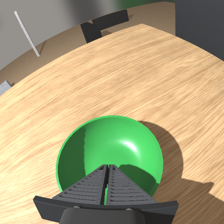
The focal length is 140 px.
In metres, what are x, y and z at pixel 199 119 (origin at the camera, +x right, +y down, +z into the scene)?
(0.123, 0.010, 0.173)

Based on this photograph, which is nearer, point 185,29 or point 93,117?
point 93,117

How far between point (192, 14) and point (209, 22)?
0.262ft

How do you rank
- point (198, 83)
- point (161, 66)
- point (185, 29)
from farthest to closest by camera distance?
point (185, 29)
point (161, 66)
point (198, 83)

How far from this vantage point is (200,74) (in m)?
0.224

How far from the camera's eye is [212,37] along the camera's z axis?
1.229 ft

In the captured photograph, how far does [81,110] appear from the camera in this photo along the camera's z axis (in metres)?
0.234

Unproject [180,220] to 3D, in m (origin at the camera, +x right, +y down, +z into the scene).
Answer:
(0.071, 0.116, 0.106)

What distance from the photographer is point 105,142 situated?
7.14 inches

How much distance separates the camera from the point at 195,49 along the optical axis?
0.277 meters

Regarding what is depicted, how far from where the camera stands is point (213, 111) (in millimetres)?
174

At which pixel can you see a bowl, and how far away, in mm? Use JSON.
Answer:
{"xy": [111, 148], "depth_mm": 176}

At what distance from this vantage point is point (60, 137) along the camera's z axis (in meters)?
0.209

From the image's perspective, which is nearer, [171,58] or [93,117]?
[93,117]

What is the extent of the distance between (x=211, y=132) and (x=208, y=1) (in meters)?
0.464

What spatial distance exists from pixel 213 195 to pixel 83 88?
10.69 inches

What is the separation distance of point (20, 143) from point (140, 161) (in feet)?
0.710

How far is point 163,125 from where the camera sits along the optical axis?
0.601 feet
